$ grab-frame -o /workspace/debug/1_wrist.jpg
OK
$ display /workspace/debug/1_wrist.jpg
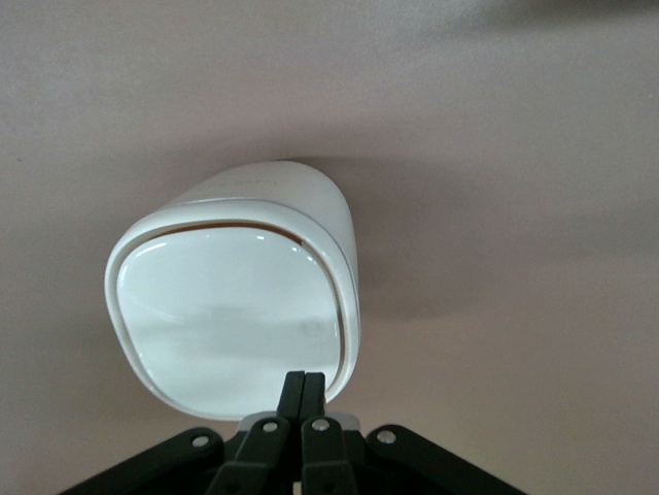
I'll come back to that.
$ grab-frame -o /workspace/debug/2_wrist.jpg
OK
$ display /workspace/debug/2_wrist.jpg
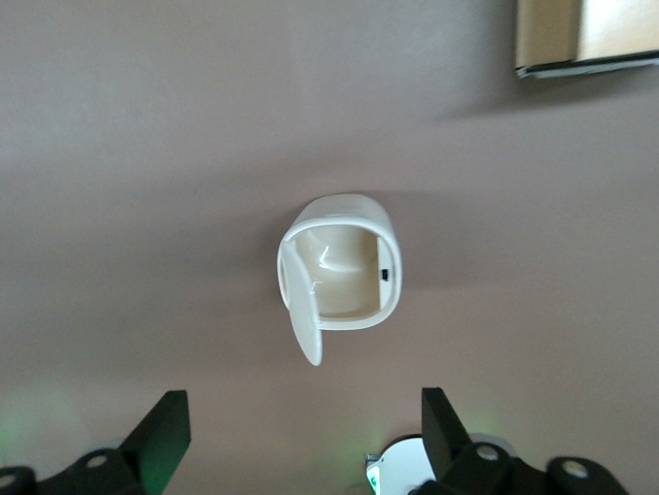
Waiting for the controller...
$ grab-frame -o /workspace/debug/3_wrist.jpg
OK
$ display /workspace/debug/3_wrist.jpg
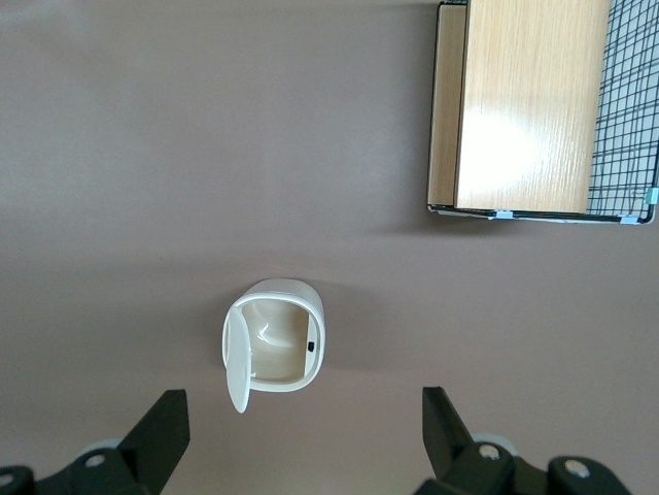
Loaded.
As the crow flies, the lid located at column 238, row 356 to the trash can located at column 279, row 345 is 14 centimetres.
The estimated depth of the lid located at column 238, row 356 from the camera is 51 centimetres.
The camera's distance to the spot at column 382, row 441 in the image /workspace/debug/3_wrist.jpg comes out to 68 centimetres.
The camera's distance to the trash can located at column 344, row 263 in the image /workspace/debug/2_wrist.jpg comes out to 57 centimetres.
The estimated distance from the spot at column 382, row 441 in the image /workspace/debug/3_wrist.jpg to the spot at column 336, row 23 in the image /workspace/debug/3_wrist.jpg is 68 centimetres.
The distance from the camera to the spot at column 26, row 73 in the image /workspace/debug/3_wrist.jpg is 61 centimetres.
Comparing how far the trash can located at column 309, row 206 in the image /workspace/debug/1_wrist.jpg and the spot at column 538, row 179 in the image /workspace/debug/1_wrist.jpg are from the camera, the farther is the spot at column 538, row 179 in the image /workspace/debug/1_wrist.jpg.
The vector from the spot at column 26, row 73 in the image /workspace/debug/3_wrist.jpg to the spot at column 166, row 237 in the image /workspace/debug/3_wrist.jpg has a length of 33 centimetres.
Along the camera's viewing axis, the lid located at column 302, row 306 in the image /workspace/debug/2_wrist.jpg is 42 centimetres out.
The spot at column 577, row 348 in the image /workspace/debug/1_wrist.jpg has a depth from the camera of 36 centimetres.
